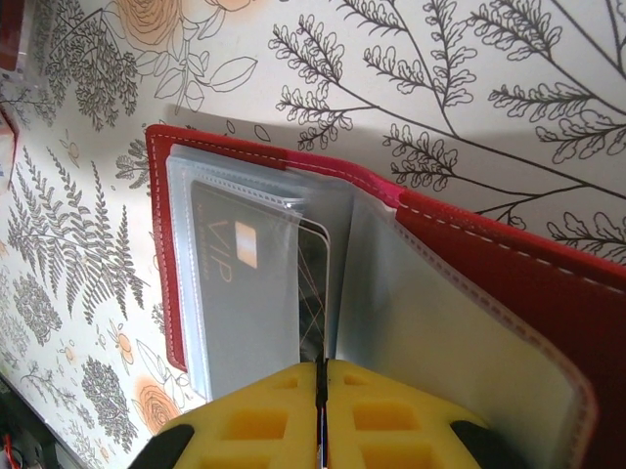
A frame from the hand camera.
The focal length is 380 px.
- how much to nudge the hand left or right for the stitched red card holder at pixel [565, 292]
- 39 millimeters right or so.
